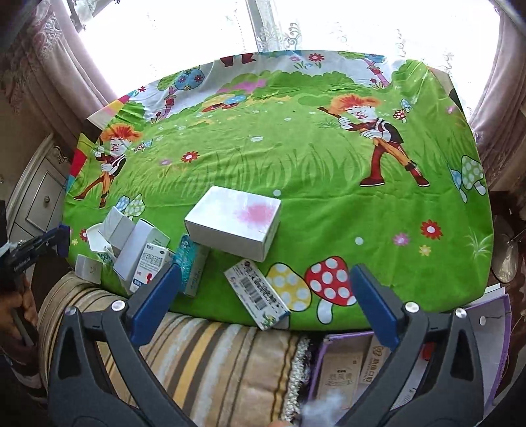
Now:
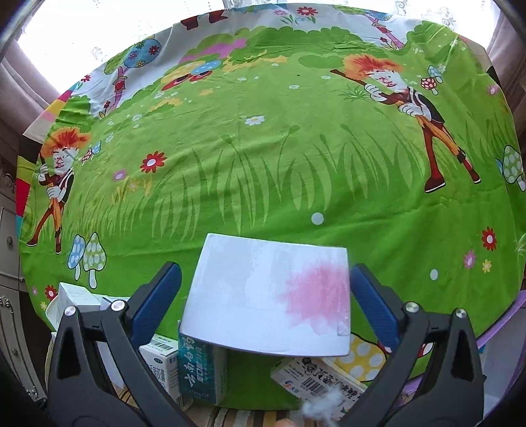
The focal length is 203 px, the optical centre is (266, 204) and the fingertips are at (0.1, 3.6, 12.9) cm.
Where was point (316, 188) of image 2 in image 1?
[281, 177]
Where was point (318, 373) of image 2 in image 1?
[252, 274]
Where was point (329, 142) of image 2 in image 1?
[297, 153]
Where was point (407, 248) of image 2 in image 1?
[336, 218]
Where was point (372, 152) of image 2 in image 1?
[326, 160]
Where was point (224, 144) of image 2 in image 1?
[235, 151]
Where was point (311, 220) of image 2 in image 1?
[273, 193]
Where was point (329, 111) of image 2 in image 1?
[304, 135]
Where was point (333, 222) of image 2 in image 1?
[286, 196]
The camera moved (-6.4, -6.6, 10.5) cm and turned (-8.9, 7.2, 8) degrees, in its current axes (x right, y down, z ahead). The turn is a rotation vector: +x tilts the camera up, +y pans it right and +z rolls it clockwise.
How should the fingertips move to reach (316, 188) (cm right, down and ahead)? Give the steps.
Match in image 1: (281, 177)
Lens distortion: small
Without the rotation = (281, 177) rotated by (8.9, -7.2, -8) degrees = (249, 144)
Disparity in x = 249 - 316 = -67 px
Pixels from centre = 249 - 266 = -17 px
Depth = (focal length * move right - pixels from centre * move ahead) / disparity = (203 * (-6.4) - (-17) * 10.5) / (-67) = (-1299.2 - (-178.5)) / (-67) = -1120.7 / (-67) = 16.7 cm
Right of the camera = (x - centre x) * depth / focal length = (316 - 266) * 16.7 / 203 = 4.1 cm
Down from the camera = (y - centre y) * depth / focal length = (188 - 204) * 16.7 / 203 = -1.3 cm
From the fingertips = (right, down, depth) - fingertips = (4.1, -1.3, 16.7) - (0.1, 3.6, 12.9) = (4.0, -4.9, 3.8) cm
Would closing now pinch that exact spot? no
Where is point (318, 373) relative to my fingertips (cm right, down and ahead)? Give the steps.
Match in image 1: (252, 274)
Lens distortion: too large to triangulate
Estimated depth ≈ 9.3 cm
Right of the camera ≈ 3.4 cm
Down from the camera ≈ 10.9 cm
From the fingertips = (right, down, depth) - fingertips = (3.4, 10.9, 9.3) - (0.1, 3.6, 12.9) = (3.3, 7.3, -3.6) cm
Would closing now pinch that exact spot? no
